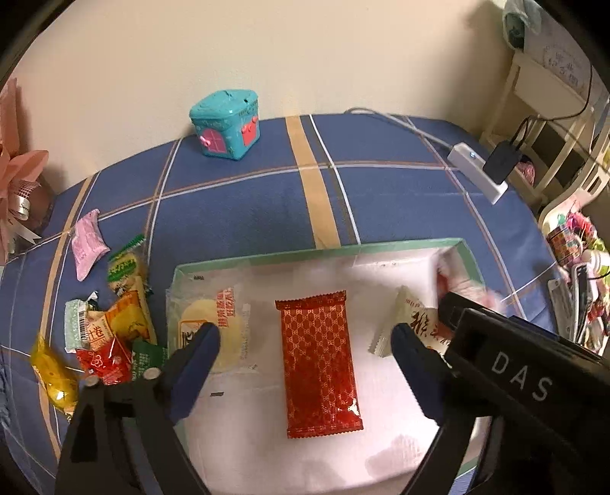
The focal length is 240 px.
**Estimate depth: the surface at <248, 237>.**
approximately 24.0 centimetres

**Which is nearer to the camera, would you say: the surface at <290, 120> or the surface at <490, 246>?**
the surface at <490, 246>

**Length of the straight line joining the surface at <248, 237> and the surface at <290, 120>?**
approximately 25.1 centimetres

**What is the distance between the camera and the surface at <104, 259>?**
approximately 22.5 centimetres

